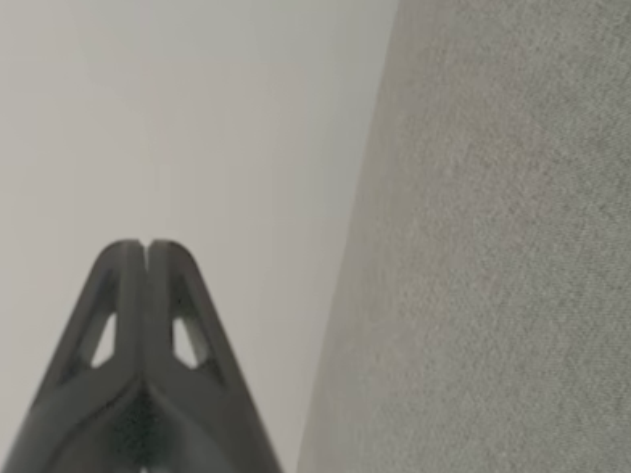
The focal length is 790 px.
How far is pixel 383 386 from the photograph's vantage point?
1.178ft

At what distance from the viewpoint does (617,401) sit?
214 mm

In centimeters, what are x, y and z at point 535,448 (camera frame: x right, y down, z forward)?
(6.1, 6.0, 24.7)

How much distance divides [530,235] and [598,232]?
1.21 inches

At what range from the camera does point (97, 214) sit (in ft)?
2.075

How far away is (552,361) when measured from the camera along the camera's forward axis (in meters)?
0.238

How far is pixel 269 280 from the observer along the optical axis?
0.719m

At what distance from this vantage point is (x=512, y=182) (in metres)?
0.256

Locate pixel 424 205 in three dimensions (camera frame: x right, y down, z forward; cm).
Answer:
(4.0, -1.3, 32.1)

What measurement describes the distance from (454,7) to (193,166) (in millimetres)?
373

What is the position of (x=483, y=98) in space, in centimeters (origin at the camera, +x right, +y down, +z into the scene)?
(5.3, -4.5, 27.4)

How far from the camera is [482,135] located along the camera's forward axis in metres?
0.273

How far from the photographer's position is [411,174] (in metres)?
0.331

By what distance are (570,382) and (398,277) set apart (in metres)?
0.120

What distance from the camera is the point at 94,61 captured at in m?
0.572
